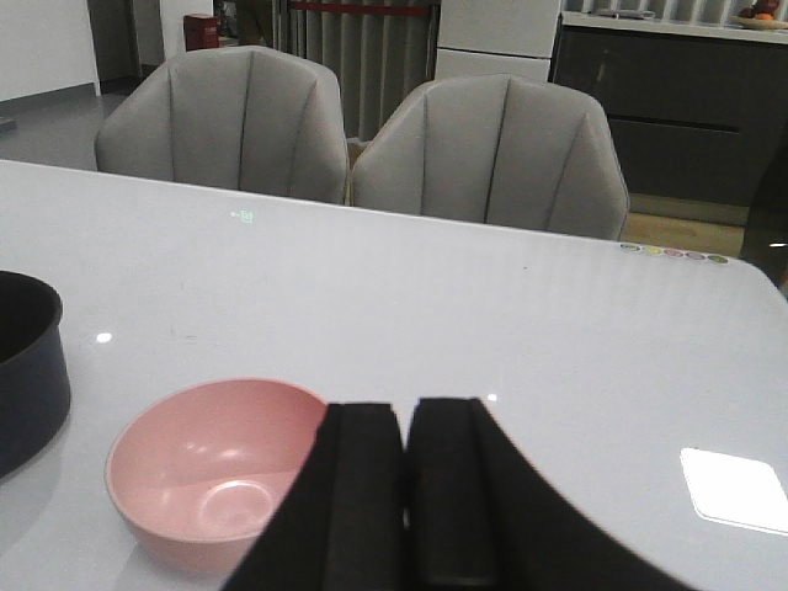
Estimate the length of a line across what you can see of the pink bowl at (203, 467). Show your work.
True size ≈ 13.0 cm
Edges: (146, 548), (260, 378)
Apparent size = √((260 - 146)² + (548 - 378)²) = 205 px
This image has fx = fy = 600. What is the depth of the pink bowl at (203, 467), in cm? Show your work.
Distance from the camera = focal length × true size / apparent size = 600 × 13.0 / 205 = 38.0 cm
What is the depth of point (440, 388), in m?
0.518
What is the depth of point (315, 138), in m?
1.118
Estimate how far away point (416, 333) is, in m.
0.598
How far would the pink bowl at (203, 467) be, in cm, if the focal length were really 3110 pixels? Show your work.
Distance from the camera = focal length × true size / apparent size = 3110 × 13.0 / 205 = 197.2 cm
